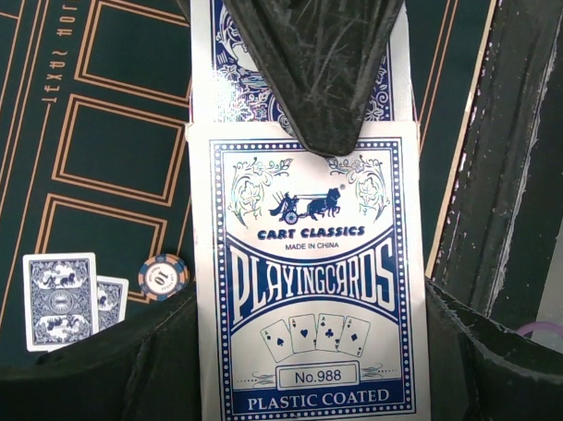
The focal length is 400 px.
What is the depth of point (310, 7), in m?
0.083
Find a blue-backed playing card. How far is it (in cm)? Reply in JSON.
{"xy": [60, 295], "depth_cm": 35.7}
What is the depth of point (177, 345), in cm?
9.1
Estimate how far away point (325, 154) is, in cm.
9.7
